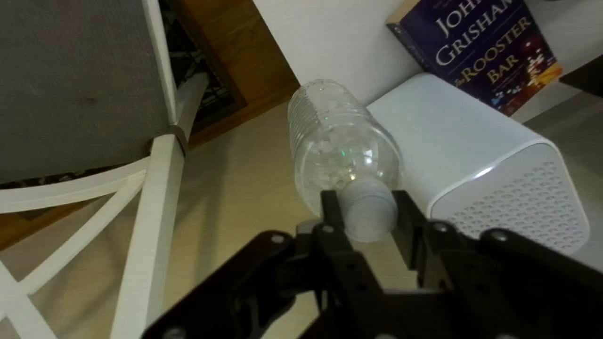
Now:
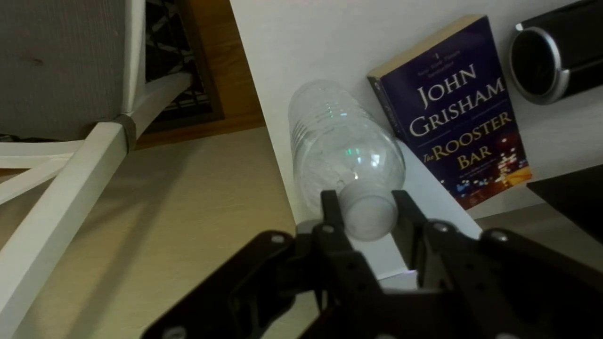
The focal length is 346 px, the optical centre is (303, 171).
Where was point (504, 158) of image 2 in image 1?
[531, 61]
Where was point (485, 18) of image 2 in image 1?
out of view
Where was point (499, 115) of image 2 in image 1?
[518, 22]
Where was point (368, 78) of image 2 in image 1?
[387, 25]
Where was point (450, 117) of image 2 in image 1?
[471, 38]
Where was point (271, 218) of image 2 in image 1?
hidden
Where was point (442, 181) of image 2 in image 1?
[478, 99]
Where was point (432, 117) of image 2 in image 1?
[455, 42]
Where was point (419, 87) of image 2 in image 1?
[437, 19]
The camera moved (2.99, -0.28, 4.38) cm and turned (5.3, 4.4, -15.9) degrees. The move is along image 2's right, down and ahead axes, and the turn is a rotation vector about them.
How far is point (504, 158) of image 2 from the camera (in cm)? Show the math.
Match in image 1: (531, 61)
Lens distortion: small
Corrected for the turn = (531, 61) rotated by (-5.3, -4.4, 15.9) degrees = (507, 158)
Shift in x = 507 − 504 = 3 px, too small to triangulate
Depth ≈ 36.5 cm
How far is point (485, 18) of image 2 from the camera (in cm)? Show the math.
Match in image 1: out of view, so can't triangulate
Depth ≈ 29.6 cm
